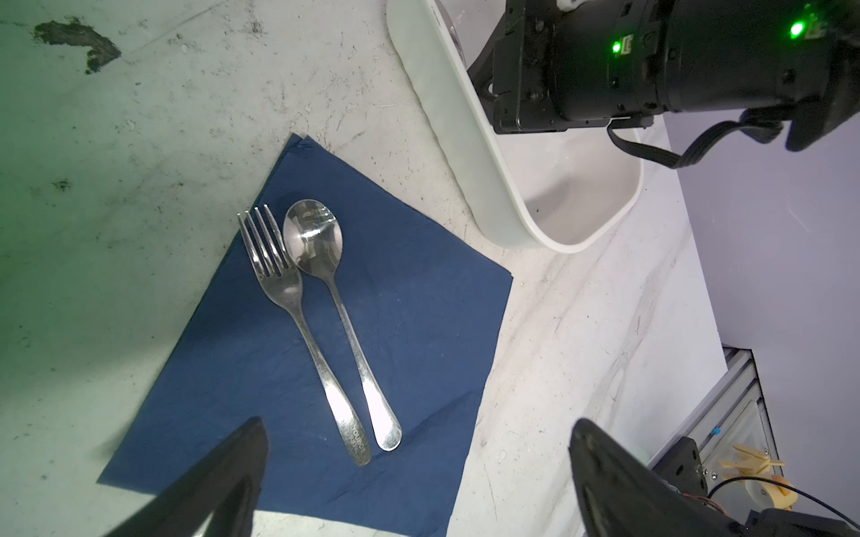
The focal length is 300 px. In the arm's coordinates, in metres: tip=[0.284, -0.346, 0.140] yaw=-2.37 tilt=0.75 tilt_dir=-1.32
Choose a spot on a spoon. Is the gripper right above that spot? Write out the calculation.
Spoon: at (311, 228)
Going straight down, the gripper lands at: (342, 377)
Error right in the image: about -0.025 m
Error up in the image: about 0.087 m
Image right, in the arm's axes = (cos(yaw), sin(yaw)) = (cos(-2.37), sin(-2.37)) = (-0.717, -0.697)
Image up, in the arm's axes = (-sin(yaw), cos(yaw)) = (0.697, -0.717)
Move = error right * image right + error up * image up = -0.025 * (-0.717, -0.697) + 0.087 * (0.697, -0.717) = (0.079, -0.045) m
New position = tip + move = (0.284, -0.346) + (0.079, -0.045) = (0.363, -0.391) m
Distance to move = sqrt(0.079^2 + (-0.045)^2) = 0.091 m
Lined up (within 0.02 m)? 0.091 >= 0.02, so no
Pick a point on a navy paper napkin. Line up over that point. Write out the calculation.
Navy paper napkin: at (422, 289)
Going straight down, the gripper lands at: (342, 377)
Error right in the image: about 0.057 m
Error up in the image: about 0.056 m
Image right, in the arm's axes = (cos(yaw), sin(yaw)) = (cos(-2.37), sin(-2.37)) = (-0.717, -0.697)
Image up, in the arm's axes = (-sin(yaw), cos(yaw)) = (0.697, -0.717)
Move = error right * image right + error up * image up = 0.057 * (-0.717, -0.697) + 0.056 * (0.697, -0.717) = (-0.002, -0.080) m
New position = tip + move = (0.284, -0.346) + (-0.002, -0.080) = (0.282, -0.426) m
Distance to move = sqrt((-0.002)^2 + (-0.080)^2) = 0.080 m
Lined up before moving (within 0.02 m)? 0.080 >= 0.02, so no
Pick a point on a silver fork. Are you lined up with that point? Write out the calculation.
Silver fork: at (279, 276)
Going straight down, the gripper lands at: (342, 377)
Error right in the image: about -0.041 m
Error up in the image: about 0.060 m
Image right, in the arm's axes = (cos(yaw), sin(yaw)) = (cos(-2.37), sin(-2.37)) = (-0.717, -0.697)
Image up, in the arm's axes = (-sin(yaw), cos(yaw)) = (0.697, -0.717)
Move = error right * image right + error up * image up = -0.041 * (-0.717, -0.697) + 0.060 * (0.697, -0.717) = (0.071, -0.014) m
New position = tip + move = (0.284, -0.346) + (0.071, -0.014) = (0.355, -0.360) m
Distance to move = sqrt(0.071^2 + (-0.014)^2) = 0.072 m
Lined up (within 0.02 m)? 0.072 >= 0.02, so no
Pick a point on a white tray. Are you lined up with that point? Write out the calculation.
White tray: at (551, 187)
Going straight down, the gripper lands at: (342, 377)
Error right in the image: about 0.201 m
Error up in the image: about 0.158 m
Image right, in the arm's axes = (cos(yaw), sin(yaw)) = (cos(-2.37), sin(-2.37)) = (-0.717, -0.697)
Image up, in the arm's axes = (-sin(yaw), cos(yaw)) = (0.697, -0.717)
Move = error right * image right + error up * image up = 0.201 * (-0.717, -0.697) + 0.158 * (0.697, -0.717) = (-0.034, -0.253) m
New position = tip + move = (0.284, -0.346) + (-0.034, -0.253) = (0.250, -0.599) m
Distance to move = sqrt((-0.034)^2 + (-0.253)^2) = 0.255 m
Lined up (within 0.02 m)? 0.255 >= 0.02, so no
